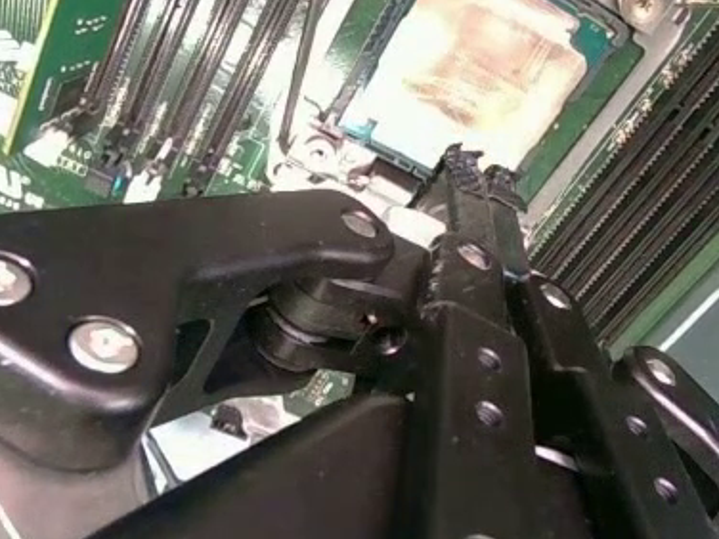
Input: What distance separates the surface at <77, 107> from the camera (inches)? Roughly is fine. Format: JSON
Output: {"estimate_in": 7}
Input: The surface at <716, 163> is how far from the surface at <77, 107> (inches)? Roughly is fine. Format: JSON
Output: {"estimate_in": 6}
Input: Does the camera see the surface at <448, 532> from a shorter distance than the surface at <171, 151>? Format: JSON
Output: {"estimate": true}
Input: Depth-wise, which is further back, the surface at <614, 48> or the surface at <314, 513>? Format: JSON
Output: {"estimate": "surface at <614, 48>"}
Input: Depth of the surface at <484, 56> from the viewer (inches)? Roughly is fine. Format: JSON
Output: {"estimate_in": 7}
